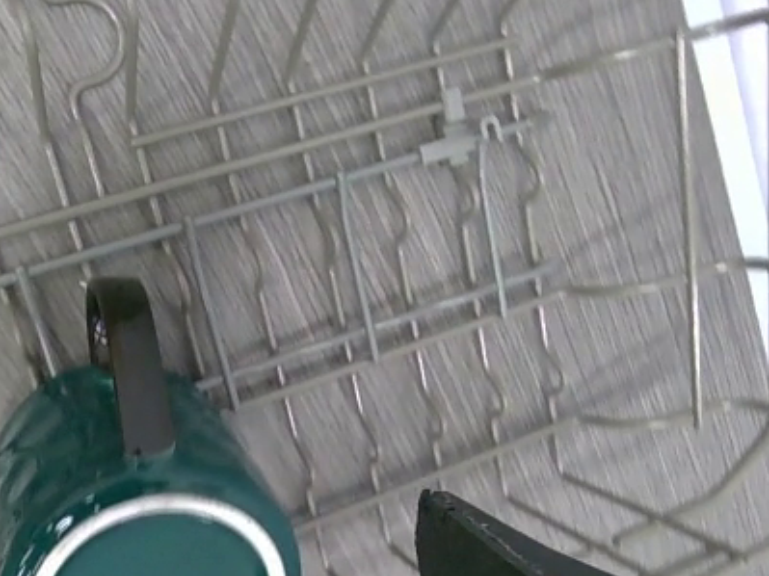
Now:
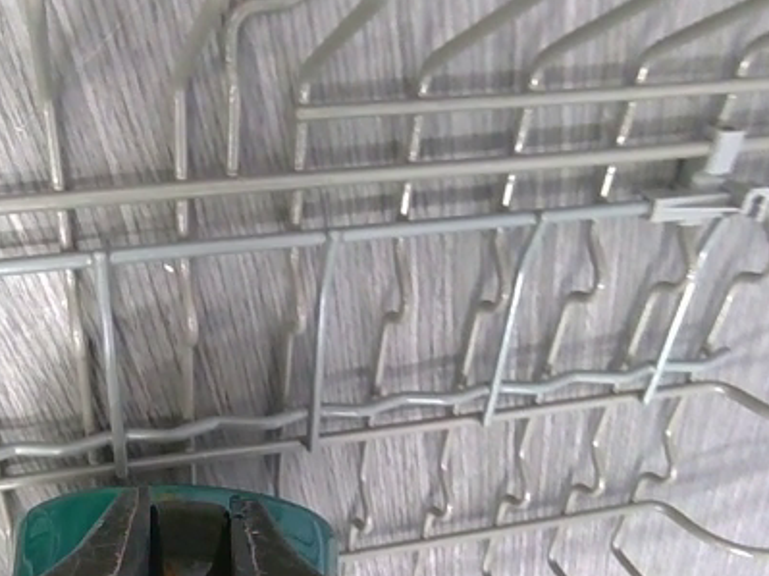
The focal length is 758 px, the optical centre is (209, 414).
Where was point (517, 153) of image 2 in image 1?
[303, 136]
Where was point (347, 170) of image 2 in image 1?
[183, 174]
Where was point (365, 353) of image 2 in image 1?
[259, 323]
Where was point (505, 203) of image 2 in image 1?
[310, 174]
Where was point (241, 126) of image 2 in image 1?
[100, 164]
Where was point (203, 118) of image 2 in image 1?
[70, 162]
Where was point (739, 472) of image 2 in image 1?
[644, 378]
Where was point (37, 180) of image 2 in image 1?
out of view
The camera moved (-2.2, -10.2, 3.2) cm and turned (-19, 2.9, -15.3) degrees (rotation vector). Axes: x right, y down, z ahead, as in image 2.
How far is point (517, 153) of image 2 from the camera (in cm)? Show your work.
In image 1: (303, 136)
Lens distortion: small
Without the rotation = (303, 136) rotated by (19, -2.9, 15.3) degrees = (400, -155)
Parallax in y = -155 - 153 = -308 px
Pixels from centre = -155 - 414 = -569 px
Depth = (focal length × move down - pixels from centre × move ahead) / parallax = (758 × (-10.2) - (-569) × 3.2) / (-308) = (-7731.6 - (-1820.8)) / (-308) = -5910.8 / (-308) = 19.2 cm
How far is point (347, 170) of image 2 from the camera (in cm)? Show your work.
In image 1: (183, 174)
Lens distortion: small
Without the rotation = (183, 174) rotated by (19, -2.9, 15.3) degrees = (250, -149)
Parallax in y = -149 - 170 = -319 px
Pixels from centre = -149 - 414 = -563 px
Depth = (focal length × move down - pixels from centre × move ahead) / parallax = (758 × (-10.2) - (-563) × 3.2) / (-319) = (-7731.6 - (-1801.6)) / (-319) = -5930 / (-319) = 18.6 cm
